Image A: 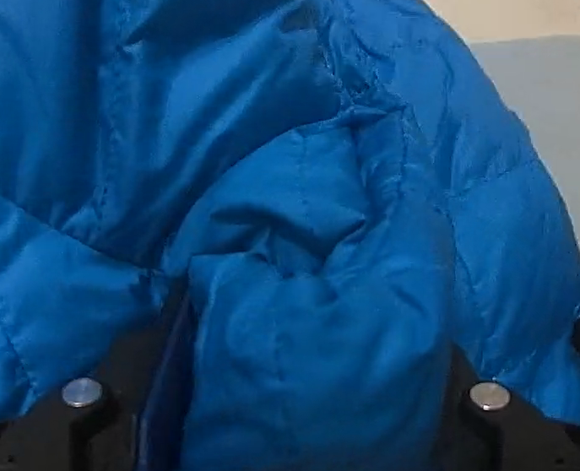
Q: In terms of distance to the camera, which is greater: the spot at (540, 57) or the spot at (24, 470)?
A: spot at (540, 57)
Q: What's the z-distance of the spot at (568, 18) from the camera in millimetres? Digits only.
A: 389
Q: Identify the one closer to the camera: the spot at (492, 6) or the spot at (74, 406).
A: spot at (74, 406)
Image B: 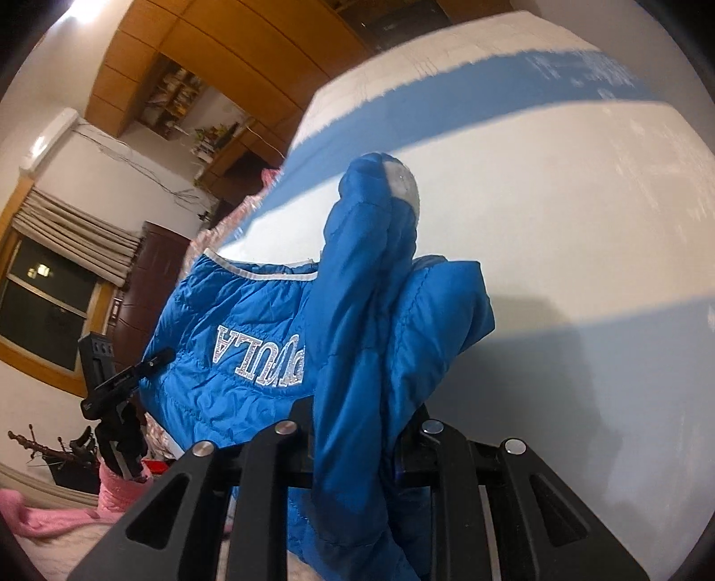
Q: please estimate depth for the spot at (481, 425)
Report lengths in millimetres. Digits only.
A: 213
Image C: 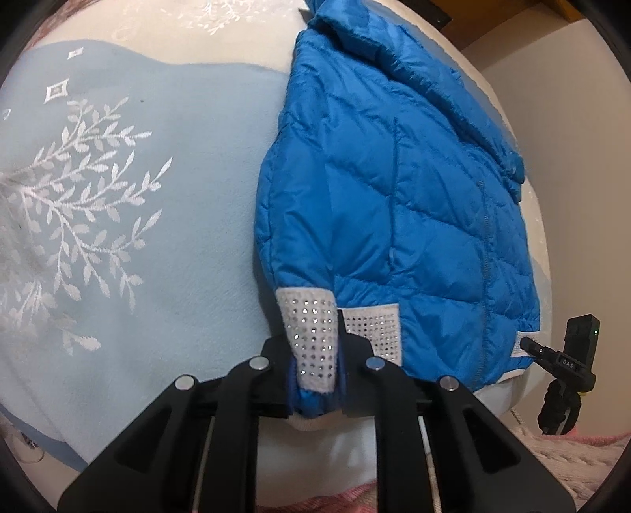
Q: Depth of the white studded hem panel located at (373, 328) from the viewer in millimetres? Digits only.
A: 131
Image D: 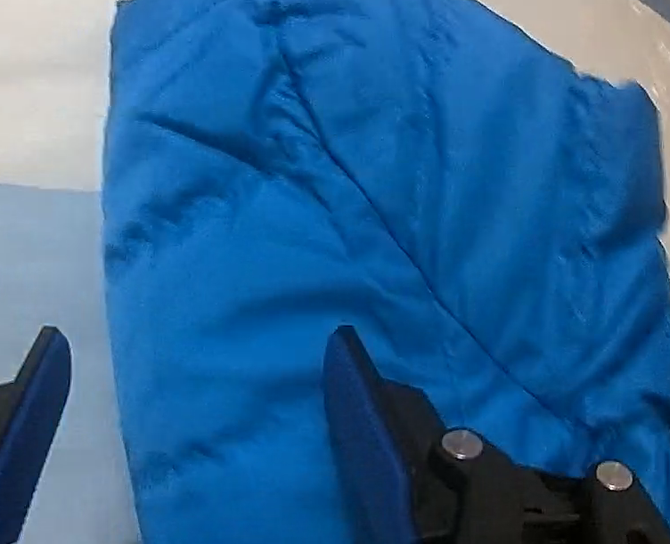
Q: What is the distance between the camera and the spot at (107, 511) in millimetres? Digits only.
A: 187
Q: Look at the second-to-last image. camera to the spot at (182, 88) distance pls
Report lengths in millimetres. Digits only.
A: 128
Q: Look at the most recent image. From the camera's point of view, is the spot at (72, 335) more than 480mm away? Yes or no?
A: No
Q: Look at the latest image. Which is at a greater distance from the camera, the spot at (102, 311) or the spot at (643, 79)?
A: spot at (643, 79)
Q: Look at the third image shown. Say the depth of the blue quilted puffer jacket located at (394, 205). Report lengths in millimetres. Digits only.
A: 160
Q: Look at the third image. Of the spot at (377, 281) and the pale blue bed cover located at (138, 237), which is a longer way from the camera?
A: spot at (377, 281)
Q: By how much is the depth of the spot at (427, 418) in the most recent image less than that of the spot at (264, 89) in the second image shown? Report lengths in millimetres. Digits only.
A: 1518
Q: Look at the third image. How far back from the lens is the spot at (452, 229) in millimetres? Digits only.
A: 190
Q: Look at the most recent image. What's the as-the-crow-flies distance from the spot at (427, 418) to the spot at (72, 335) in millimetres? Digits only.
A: 159
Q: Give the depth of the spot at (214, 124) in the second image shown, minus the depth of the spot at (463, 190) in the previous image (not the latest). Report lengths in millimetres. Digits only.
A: 2129
